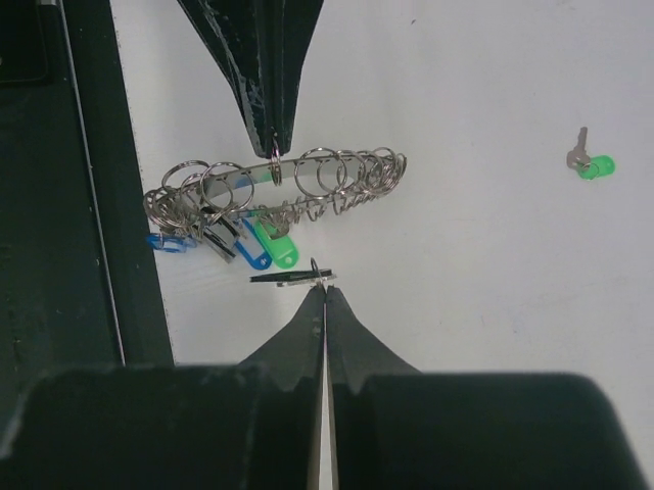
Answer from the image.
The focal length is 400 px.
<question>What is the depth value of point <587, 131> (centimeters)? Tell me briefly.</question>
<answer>The camera is separated from point <587, 131> by 42.6 centimeters.</answer>
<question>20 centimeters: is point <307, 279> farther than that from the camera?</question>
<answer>yes</answer>
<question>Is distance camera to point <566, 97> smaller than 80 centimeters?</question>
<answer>yes</answer>
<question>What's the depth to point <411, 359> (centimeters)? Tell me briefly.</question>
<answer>Looking through the camera, point <411, 359> is about 34.5 centimeters away.</answer>
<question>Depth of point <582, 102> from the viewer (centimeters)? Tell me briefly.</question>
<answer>Seen from the camera, point <582, 102> lies at a depth of 42.9 centimeters.</answer>
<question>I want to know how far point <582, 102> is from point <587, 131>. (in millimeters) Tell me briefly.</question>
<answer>The distance separating point <582, 102> and point <587, 131> is roughly 33 millimeters.</answer>
